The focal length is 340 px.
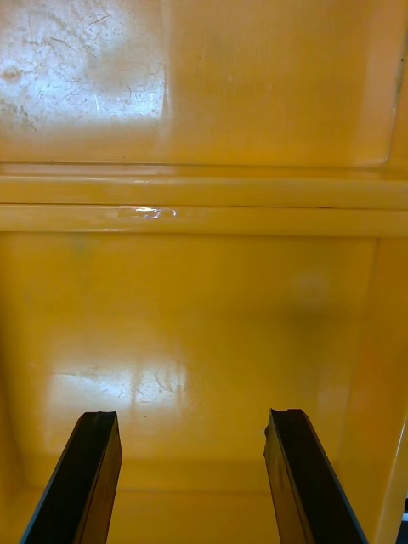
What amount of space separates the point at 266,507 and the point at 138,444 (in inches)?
5.32

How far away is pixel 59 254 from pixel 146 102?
5.00 inches

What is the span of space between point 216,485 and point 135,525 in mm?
81

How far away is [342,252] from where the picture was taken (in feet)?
0.81

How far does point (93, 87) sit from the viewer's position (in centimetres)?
21.9

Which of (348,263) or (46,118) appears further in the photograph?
(348,263)

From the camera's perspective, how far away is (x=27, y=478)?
0.32 meters

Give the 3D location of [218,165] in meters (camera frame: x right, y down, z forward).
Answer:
(0.016, -0.068, 0.232)

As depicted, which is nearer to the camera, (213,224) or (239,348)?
(213,224)

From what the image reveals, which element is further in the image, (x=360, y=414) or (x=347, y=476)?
(x=347, y=476)

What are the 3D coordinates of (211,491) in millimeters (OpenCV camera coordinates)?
(15, 222, 322)

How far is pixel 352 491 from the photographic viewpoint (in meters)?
0.28

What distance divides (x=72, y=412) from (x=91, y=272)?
137mm

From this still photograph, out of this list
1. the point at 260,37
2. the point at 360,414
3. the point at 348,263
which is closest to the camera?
the point at 260,37

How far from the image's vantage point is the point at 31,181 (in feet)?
0.58

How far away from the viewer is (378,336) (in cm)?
24.8

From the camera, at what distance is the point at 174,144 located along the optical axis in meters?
0.23

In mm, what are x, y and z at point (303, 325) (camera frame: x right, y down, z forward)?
(86, 49, 267)

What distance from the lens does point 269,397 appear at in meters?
0.29

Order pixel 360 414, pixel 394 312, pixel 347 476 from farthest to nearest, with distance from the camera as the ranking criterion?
pixel 347 476, pixel 360 414, pixel 394 312

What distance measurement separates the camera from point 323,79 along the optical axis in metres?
0.21

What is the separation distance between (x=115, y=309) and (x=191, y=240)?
3.29 inches

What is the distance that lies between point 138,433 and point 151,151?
245mm
